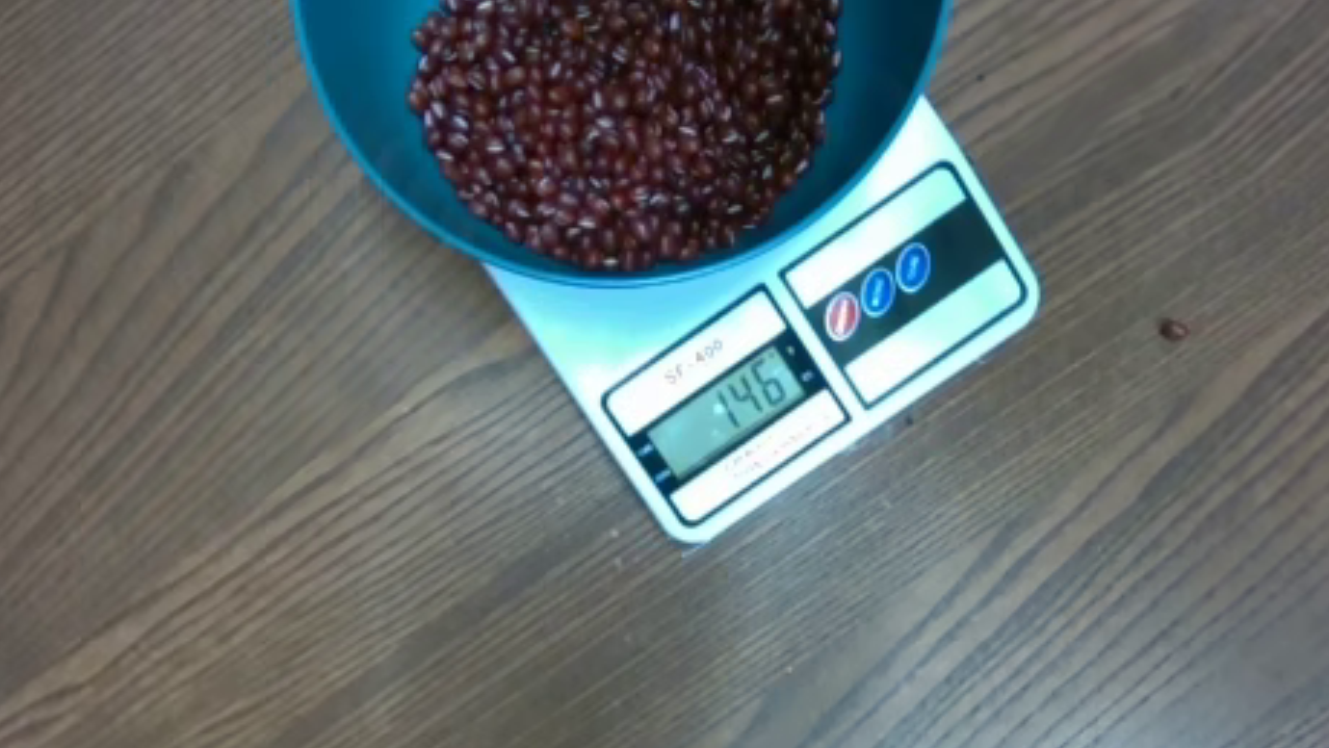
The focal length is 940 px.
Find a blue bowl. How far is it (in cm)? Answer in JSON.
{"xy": [368, 125], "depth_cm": 25.6}
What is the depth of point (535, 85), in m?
0.280
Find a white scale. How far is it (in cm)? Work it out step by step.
Position in the image: (735, 371)
Endpoints: (585, 415), (967, 161)
Apparent size = sqrt((967 - 585)**2 + (415 - 161)**2) = 459 px
Actual size ~ 15.4 cm
Distance from the camera = focal length * actual size / apparent size = 940 * 15.4 / 459 = 31.5 cm
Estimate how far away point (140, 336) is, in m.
0.346
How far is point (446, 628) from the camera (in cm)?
34.6
